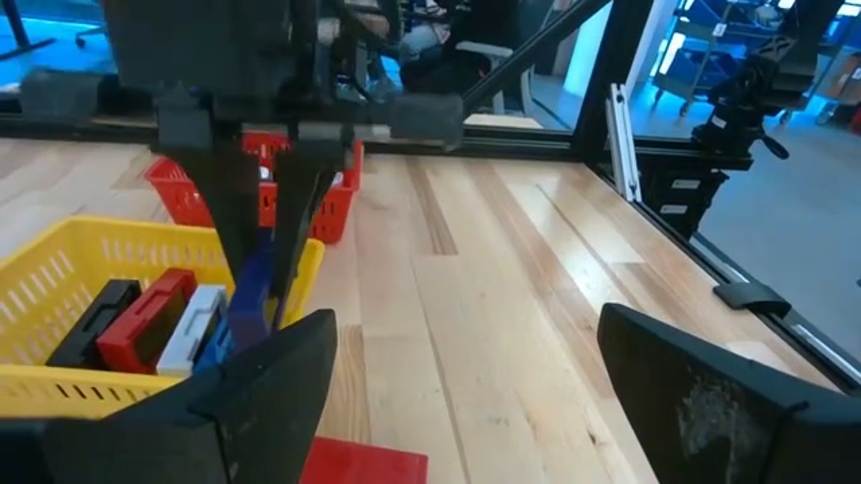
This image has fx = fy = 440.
Q1. If I want the fingers aimed exactly at the red block at pixel x=345, y=463, how do I shift them without going forward?
Options: left 5 centimetres / up 10 centimetres | right 5 centimetres / down 10 centimetres | right 5 centimetres / up 10 centimetres | left 5 centimetres / down 10 centimetres
A1. left 5 centimetres / down 10 centimetres

Q2. Gripper needs to go left or right to reach the yellow tray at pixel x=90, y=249?
Options: right | left
A2. left

Q3. From the fingertips, how far forward (along the gripper axis) is the yellow tray?
Options: 29 centimetres | 14 centimetres | 58 centimetres
A3. 14 centimetres

